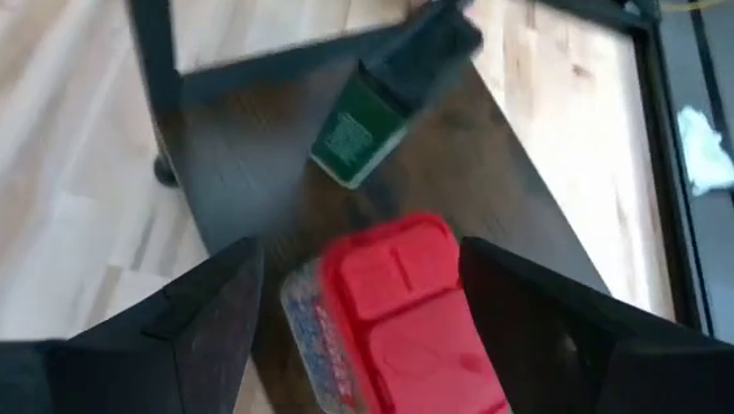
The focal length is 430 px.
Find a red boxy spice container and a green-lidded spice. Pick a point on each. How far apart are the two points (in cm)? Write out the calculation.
Red boxy spice container: at (393, 354), depth ≈ 12.2 cm
Green-lidded spice: at (364, 127), depth ≈ 17.9 cm
Gap across the image ≈ 7.3 cm
Depth gap = 17.9 - 12.2 = 5.7 cm
Straight-line distance = sqrt(gap across the image^2 + depth gap^2) = sqrt(7.3^2 + 5.7^2) = 9.3 cm
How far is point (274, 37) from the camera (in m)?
0.385
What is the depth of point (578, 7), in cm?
50.3
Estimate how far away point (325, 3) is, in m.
0.415
